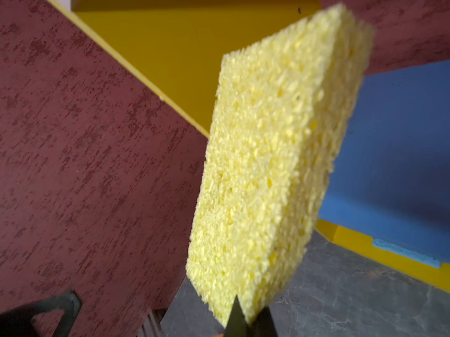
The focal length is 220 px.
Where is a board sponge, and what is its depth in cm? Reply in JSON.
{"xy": [291, 81], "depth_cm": 6.9}
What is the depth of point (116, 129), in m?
0.47
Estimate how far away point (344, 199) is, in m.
0.24
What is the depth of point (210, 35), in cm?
17.2
